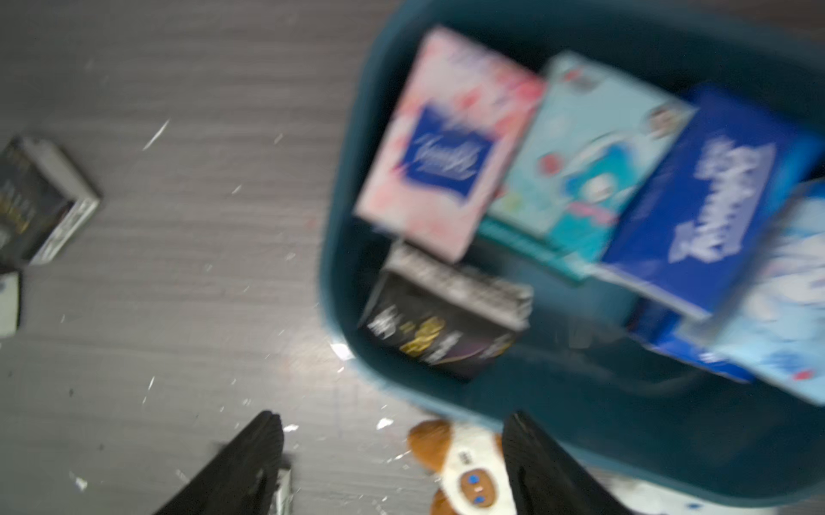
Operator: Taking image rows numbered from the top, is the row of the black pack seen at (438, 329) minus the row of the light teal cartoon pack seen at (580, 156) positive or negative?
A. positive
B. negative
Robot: A
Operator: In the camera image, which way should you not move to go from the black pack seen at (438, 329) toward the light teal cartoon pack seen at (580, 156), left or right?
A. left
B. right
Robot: A
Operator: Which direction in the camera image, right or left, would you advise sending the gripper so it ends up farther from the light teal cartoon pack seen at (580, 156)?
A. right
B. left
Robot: B
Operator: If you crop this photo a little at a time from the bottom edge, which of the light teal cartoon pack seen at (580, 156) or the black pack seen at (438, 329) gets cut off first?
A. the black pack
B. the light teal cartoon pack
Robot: A
